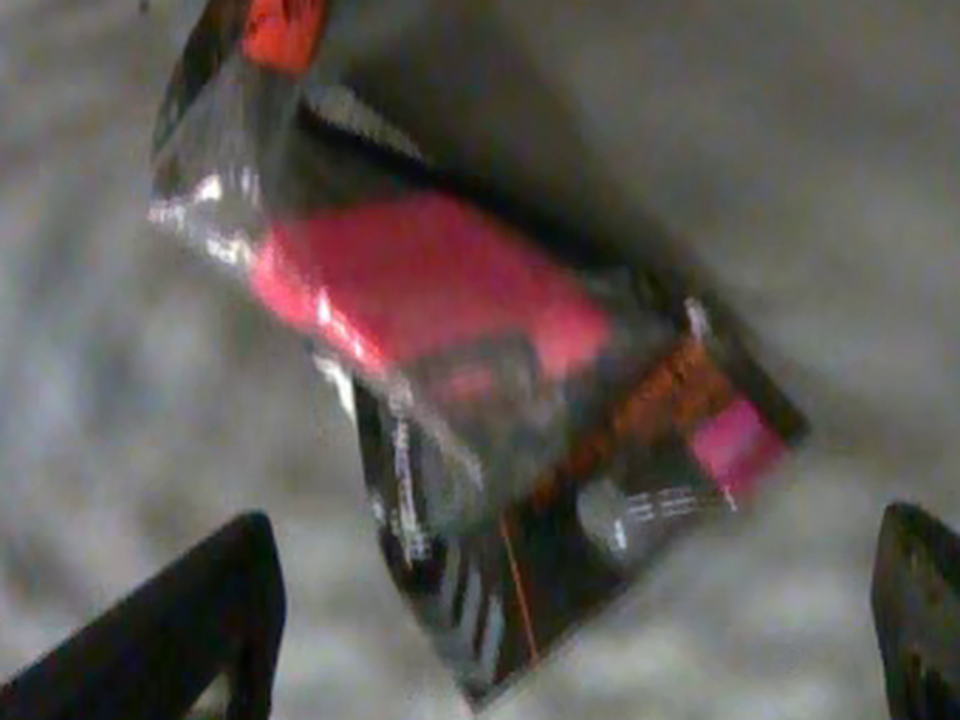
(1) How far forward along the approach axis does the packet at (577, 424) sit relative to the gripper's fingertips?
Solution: The packet at (577, 424): 6.5cm.
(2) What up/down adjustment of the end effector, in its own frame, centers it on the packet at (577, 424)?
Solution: It's 3.3cm down.
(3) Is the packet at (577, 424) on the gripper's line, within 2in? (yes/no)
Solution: Yes.
